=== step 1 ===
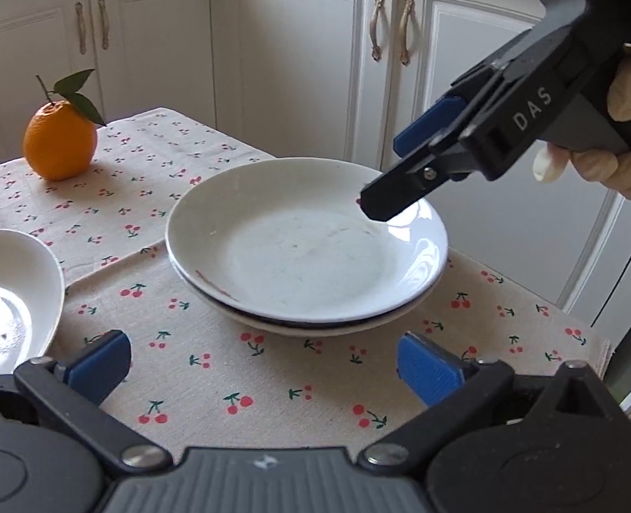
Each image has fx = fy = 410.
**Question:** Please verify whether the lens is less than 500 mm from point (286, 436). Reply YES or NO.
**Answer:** YES

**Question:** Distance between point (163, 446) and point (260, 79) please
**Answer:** 1070 mm

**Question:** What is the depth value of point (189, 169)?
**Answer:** 391 mm

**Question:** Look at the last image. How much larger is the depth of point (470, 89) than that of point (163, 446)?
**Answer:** 58 mm

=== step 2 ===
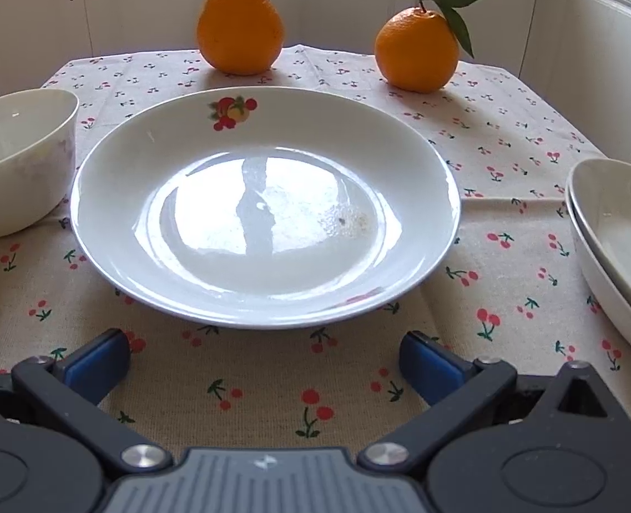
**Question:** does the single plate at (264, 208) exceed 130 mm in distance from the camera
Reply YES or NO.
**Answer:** YES

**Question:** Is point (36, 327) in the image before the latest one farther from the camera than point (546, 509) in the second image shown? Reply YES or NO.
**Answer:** YES

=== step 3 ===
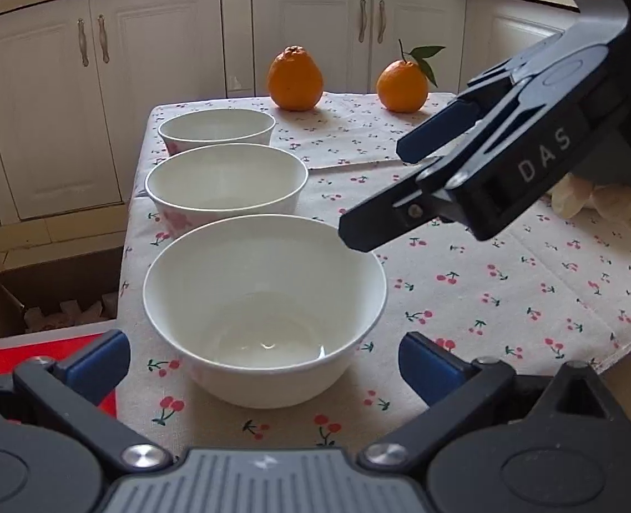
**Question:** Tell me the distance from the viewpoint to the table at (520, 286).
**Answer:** 275 mm

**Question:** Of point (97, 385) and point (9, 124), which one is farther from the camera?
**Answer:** point (9, 124)

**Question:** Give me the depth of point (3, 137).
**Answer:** 956 mm

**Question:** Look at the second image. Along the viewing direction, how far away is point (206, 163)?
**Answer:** 234 mm

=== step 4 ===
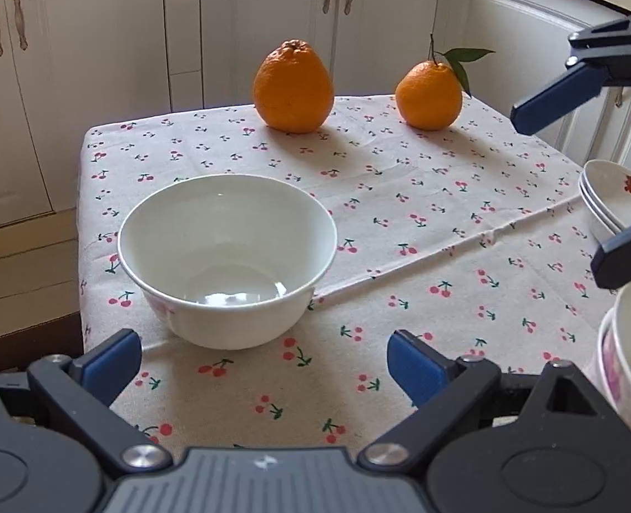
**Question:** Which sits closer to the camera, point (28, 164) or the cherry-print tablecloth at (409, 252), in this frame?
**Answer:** the cherry-print tablecloth at (409, 252)

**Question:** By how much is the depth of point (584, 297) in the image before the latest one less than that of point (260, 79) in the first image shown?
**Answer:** 804 mm

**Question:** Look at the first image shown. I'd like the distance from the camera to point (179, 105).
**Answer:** 1159 mm

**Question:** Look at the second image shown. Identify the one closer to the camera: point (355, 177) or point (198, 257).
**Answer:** point (198, 257)

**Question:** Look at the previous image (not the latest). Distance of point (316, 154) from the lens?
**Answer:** 446 mm

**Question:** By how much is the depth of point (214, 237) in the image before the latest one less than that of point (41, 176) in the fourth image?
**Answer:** 672 mm

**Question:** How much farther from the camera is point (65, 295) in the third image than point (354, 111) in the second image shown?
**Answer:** 460 mm

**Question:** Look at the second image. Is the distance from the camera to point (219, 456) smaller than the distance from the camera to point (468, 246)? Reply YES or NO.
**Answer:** YES

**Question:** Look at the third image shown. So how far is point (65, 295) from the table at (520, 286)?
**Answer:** 766 mm

